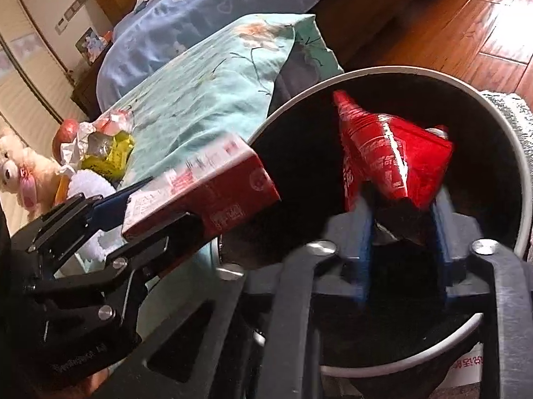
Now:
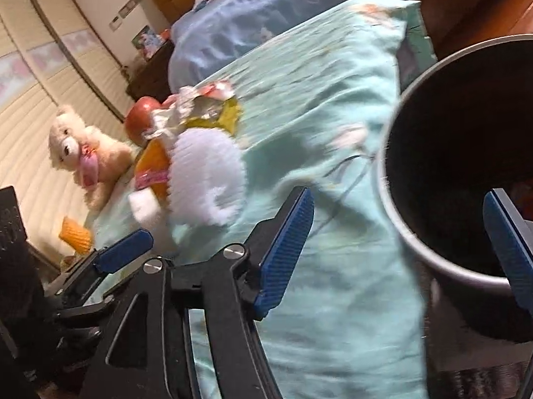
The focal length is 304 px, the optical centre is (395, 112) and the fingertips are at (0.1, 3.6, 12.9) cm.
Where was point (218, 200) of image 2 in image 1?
[100, 241]
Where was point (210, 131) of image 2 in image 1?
[91, 175]
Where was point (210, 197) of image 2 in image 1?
[92, 239]
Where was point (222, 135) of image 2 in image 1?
[100, 179]
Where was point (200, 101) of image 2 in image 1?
[95, 137]
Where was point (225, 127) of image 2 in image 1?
[113, 164]
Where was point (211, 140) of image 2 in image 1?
[89, 186]
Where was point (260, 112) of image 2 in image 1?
[145, 146]
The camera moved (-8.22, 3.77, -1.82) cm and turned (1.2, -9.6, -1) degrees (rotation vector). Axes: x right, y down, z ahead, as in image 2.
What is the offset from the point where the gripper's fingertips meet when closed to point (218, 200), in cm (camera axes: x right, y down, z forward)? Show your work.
Same point in image 1: (100, 241)
Lens distortion: too large to triangulate
Depth ≈ 19.3 cm
Right of the camera ≈ -13.3 cm
Down from the camera ≈ 6.6 cm
Offset = (right, down, depth) - fingertips = (-13.3, 6.6, 19.3) - (0.1, 3.6, 12.9) = (-13.4, 3.0, 6.4) cm
If I closed now, would that point be between the fingertips? no
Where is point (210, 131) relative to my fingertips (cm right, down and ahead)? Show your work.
Same point in image 1: (91, 175)
Lens distortion: too large to triangulate
Depth ≈ 20.9 cm
Right of the camera ≈ -14.7 cm
Down from the camera ≈ 1.5 cm
Offset = (right, down, depth) - fingertips = (-14.7, 1.5, 20.9) - (0.1, 3.6, 12.9) = (-14.8, -2.1, 8.0) cm
If I closed now, would that point be between the fingertips? no
